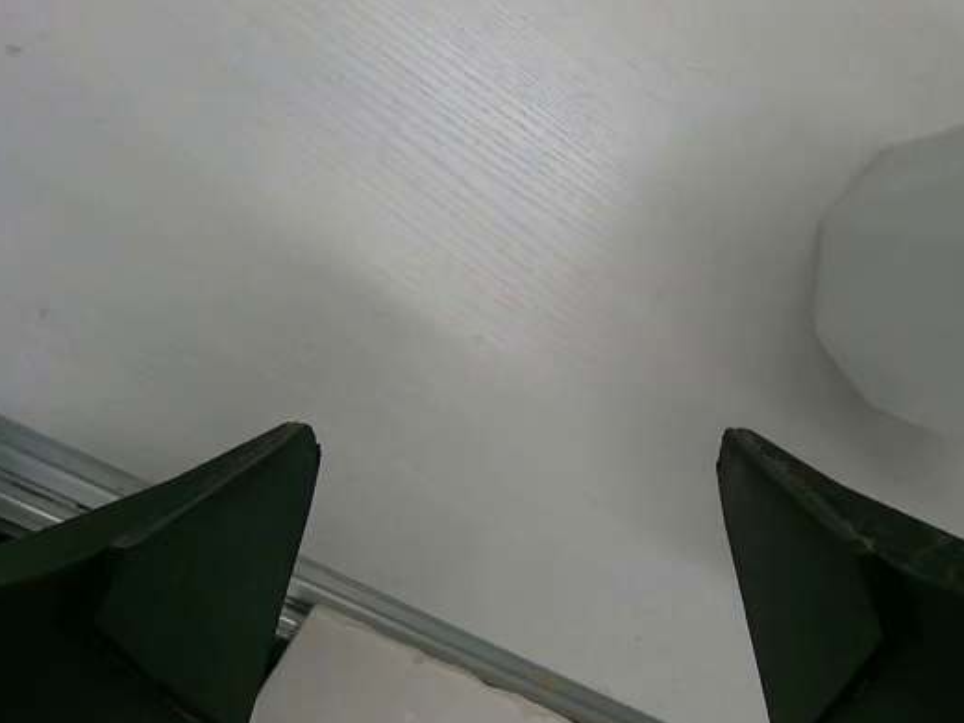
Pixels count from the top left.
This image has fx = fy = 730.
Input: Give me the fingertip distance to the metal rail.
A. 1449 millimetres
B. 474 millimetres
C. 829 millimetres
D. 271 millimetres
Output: D. 271 millimetres
